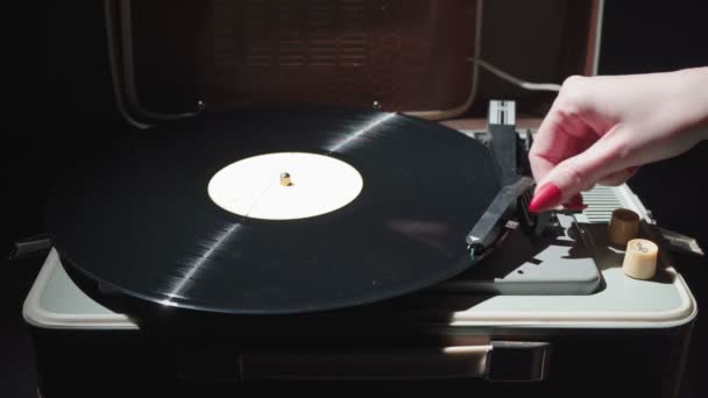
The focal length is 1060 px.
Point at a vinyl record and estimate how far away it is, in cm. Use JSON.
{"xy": [274, 210], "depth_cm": 68.9}
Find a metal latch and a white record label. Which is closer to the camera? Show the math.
Metal latch: pixel (517, 361), depth ≈ 58.8 cm
White record label: pixel (281, 196), depth ≈ 71.1 cm
Depths: 58.8 < 71.1
Answer: metal latch
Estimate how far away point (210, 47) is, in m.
0.886
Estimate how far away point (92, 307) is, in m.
0.596
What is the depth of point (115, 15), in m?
0.876
